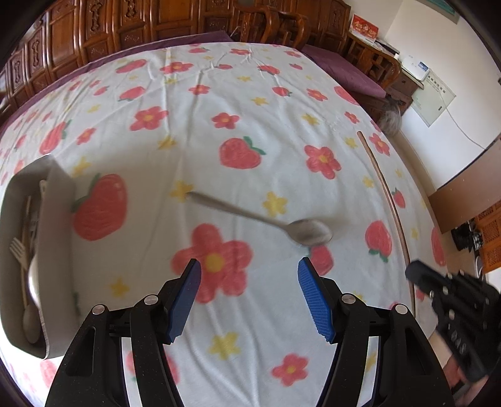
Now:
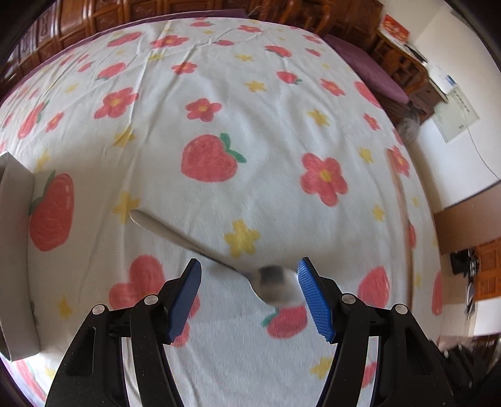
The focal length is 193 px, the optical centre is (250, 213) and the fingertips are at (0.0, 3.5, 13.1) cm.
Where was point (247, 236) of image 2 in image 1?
[278, 202]
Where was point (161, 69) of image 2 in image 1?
[180, 91]
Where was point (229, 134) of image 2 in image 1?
[249, 136]
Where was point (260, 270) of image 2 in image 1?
[293, 223]
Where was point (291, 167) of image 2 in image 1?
[298, 155]
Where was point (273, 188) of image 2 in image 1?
[289, 170]
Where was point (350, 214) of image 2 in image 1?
[347, 184]
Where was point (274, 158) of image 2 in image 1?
[285, 150]
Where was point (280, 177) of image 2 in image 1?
[292, 163]
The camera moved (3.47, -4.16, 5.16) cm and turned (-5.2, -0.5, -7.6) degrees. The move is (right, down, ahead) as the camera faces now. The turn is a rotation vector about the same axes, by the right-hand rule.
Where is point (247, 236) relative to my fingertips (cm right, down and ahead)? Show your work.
Match in image 1: (278, 202)
Lens distortion: small
With the camera's turn undone = (278, 202) rotated by (5.2, 0.5, 7.6) degrees = (282, 188)
Shift in y = 188 - 236 = -48 px
Pixels from centre = 188 - 213 = -25 px
Depth = (focal length * move down - pixels from centre * move ahead) / shift = (193 * (-4.16) - (-25) * 5.16) / (-48) = (-802.88 - (-129)) / (-48) = -673.88 / (-48) = 14.0 cm
Right of the camera = (x - centre x) * depth / focal length = (247 - 250) * 14.0 / 193 = -0.2 cm
Down from the camera = (y - centre y) * depth / focal length = (236 - 213) * 14.0 / 193 = 1.7 cm
From the fingertips = (right, down, depth) - fingertips = (-0.2, 1.7, 14.0) - (0.0, 3.5, 13.1) = (-0.2, -1.8, 0.9) cm
Would closing now pinch that exact spot? maybe
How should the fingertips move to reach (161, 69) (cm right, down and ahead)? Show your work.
Match in image 1: (180, 91)
Lens distortion: too large to triangulate
Depth by eye ~ 18.1 cm
Right of the camera ~ -11.6 cm
Down from the camera ~ -18.9 cm
From the fingertips = (right, down, depth) - fingertips = (-11.6, -18.9, 18.1) - (0.0, 3.5, 13.1) = (-11.6, -22.4, 5.0) cm
Would closing now pinch that exact spot? no
